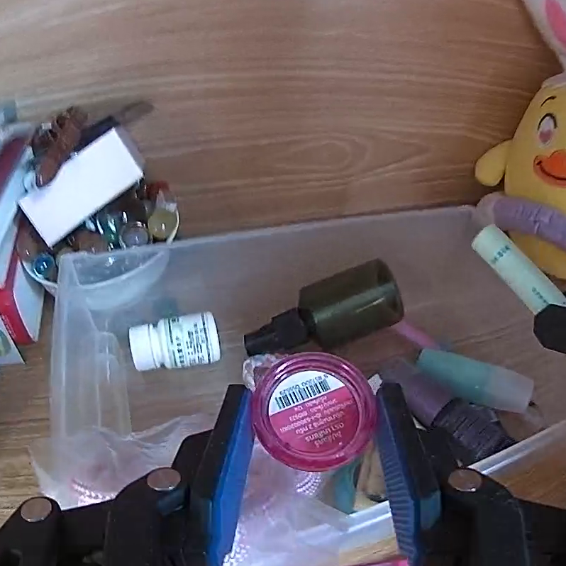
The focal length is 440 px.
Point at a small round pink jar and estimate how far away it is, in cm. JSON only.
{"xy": [315, 411], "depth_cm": 11.9}
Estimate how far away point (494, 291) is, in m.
0.297
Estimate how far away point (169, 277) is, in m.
0.236
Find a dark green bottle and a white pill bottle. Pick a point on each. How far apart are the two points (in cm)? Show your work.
Dark green bottle: at (352, 301), depth ≈ 24.8 cm
White pill bottle: at (175, 339), depth ≈ 22.8 cm
Difference in the image plane ≈ 10.0 cm
Depth difference = 24.8 - 22.8 = 2.0 cm
Distance = √(difference in the image plane² + depth difference²) = √(10.0² + 2.0²) = 10.2 cm
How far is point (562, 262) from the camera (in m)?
0.311
